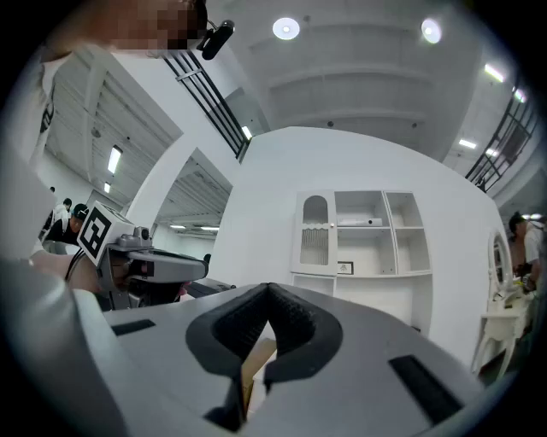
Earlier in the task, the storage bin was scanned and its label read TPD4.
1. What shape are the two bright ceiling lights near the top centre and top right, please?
Round
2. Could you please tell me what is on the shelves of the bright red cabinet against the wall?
The cabinet is white, not red.
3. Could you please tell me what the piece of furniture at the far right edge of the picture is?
It is a white dressing table with a mirror.
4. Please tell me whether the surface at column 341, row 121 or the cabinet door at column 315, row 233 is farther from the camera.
surface at column 341, row 121
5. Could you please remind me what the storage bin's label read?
TPD4
